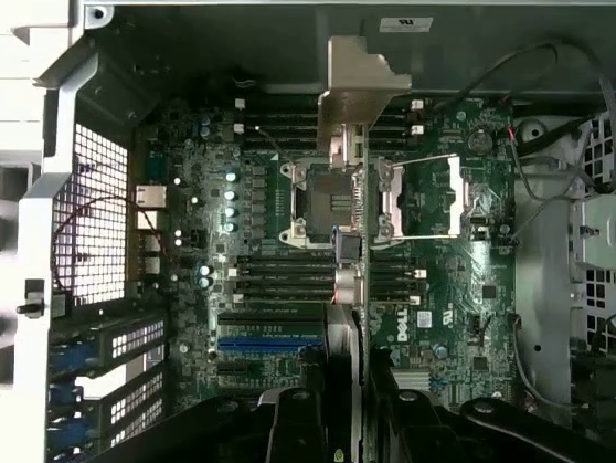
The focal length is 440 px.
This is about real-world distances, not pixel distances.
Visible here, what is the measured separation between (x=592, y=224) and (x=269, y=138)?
243 millimetres

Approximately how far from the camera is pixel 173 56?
302 mm

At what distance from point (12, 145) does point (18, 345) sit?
0.857 feet

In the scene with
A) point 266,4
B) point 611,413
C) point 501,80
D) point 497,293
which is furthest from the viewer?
point 497,293

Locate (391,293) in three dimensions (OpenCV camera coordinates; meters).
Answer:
(0.067, 0.050, 0.349)

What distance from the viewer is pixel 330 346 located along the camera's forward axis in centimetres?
14.4

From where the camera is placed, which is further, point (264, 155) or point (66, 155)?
point (264, 155)

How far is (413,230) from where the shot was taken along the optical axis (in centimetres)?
35.5

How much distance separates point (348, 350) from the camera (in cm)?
14.3

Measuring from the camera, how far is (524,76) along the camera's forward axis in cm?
32.1

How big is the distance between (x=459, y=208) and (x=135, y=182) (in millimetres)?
246

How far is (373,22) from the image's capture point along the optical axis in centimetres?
25.3

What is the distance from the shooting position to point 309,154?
1.189 ft

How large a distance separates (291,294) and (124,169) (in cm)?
16.0

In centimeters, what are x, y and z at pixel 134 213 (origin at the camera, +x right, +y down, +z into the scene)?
(-13.4, -1.4, 33.8)

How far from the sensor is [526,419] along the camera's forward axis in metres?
0.095

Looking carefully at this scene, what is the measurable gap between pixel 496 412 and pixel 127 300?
0.940ft

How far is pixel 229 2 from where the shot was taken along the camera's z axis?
0.726 feet

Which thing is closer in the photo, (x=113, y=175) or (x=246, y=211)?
(x=113, y=175)

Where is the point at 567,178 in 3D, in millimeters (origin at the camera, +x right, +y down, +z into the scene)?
(223, -45, 363)

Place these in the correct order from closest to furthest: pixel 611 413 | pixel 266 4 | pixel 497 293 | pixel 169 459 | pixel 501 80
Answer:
pixel 169 459 → pixel 266 4 → pixel 611 413 → pixel 501 80 → pixel 497 293

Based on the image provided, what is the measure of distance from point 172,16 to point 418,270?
0.783 ft

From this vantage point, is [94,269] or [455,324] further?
[455,324]
